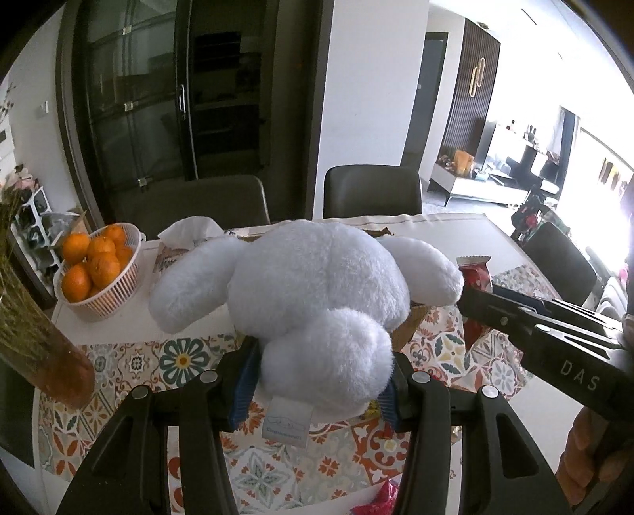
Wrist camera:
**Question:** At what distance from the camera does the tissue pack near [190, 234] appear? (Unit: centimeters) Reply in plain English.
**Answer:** Around 42 cm.

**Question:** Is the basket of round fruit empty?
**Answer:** No, it has several orange fruits in it.

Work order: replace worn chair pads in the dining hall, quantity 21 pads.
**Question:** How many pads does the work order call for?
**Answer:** 21 pads

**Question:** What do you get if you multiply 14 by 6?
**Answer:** 84

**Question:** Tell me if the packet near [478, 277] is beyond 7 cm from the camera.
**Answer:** Yes.

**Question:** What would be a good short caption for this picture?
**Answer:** Plush toy gripped above a dining table

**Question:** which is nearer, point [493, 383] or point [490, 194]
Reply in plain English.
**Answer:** Looks like point [493, 383].

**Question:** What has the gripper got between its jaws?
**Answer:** A fluffy white plush toy

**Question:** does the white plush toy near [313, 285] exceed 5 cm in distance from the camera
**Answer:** Yes.

